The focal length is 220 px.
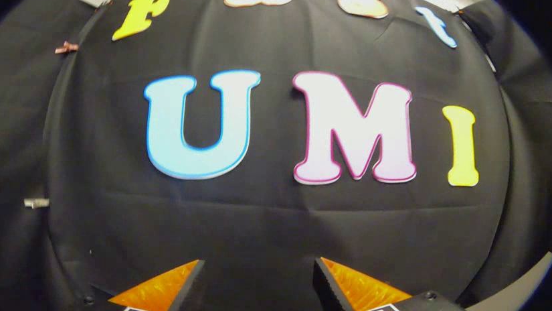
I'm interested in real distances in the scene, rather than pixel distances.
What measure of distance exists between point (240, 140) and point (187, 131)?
5.58 inches

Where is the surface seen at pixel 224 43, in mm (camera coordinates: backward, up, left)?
(-555, 380, 143)

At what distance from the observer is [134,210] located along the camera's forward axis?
0.488m

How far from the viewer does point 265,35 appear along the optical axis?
561 mm

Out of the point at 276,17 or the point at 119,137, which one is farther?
the point at 276,17

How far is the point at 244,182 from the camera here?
0.509 metres

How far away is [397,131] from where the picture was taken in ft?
1.771

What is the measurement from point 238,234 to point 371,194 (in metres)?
0.351

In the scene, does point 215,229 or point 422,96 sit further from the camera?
point 422,96

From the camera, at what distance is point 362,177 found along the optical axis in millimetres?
521

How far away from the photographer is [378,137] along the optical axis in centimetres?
53.6

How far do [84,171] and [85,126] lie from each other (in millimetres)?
174

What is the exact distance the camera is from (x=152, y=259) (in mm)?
472

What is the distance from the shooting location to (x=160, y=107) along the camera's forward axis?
526 mm

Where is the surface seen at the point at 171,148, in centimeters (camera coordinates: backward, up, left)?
(-51.3, 2.5, 26.4)

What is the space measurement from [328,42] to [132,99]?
1.987 feet

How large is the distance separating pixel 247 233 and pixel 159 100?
1.534ft

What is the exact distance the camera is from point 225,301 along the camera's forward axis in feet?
1.520

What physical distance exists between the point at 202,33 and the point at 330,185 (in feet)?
2.089

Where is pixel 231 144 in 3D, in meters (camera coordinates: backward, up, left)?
(-0.520, 0.032, 0.106)

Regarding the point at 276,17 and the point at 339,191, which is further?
the point at 276,17
